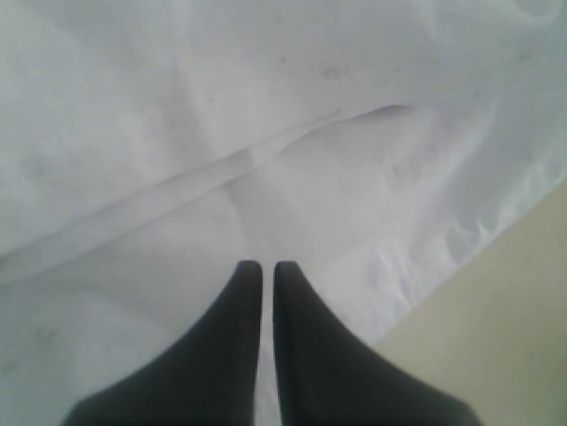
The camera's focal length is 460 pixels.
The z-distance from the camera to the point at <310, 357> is 3 inches.
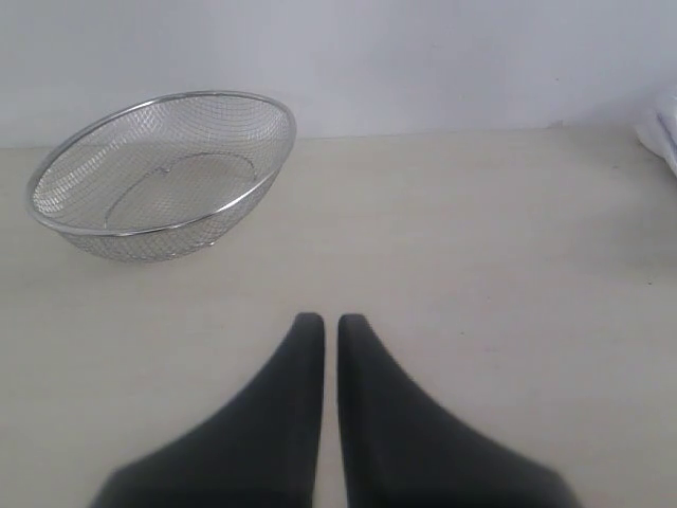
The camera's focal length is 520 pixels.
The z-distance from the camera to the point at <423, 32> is 24 inches.
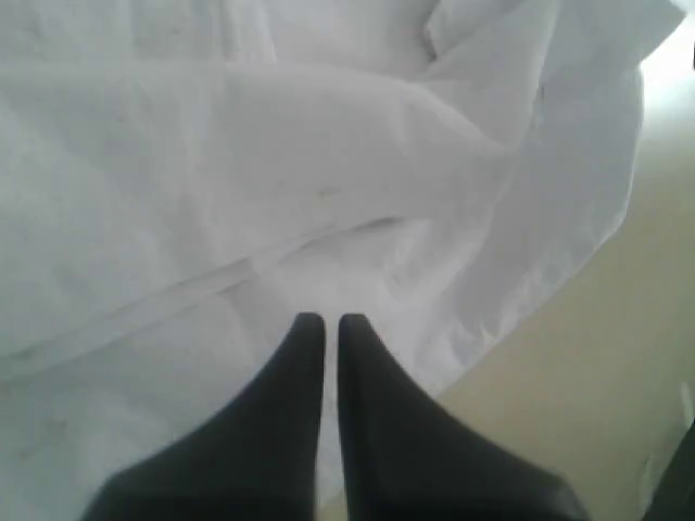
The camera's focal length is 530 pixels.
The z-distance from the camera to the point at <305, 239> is 10 inches.
